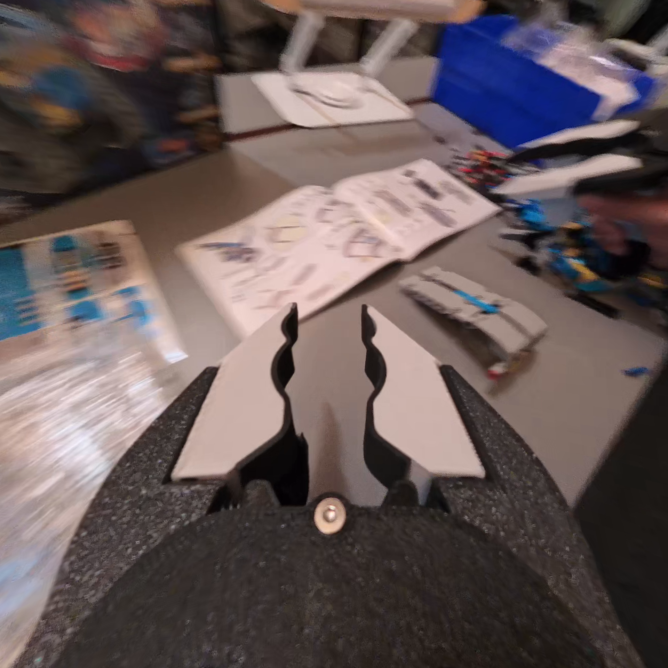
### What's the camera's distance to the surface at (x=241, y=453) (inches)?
Approximately 2.6 in.

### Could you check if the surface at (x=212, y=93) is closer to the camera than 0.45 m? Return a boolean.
True

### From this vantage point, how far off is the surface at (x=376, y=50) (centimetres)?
The camera is 44.3 cm from the surface at (x=376, y=50).

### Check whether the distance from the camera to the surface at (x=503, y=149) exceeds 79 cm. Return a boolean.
False

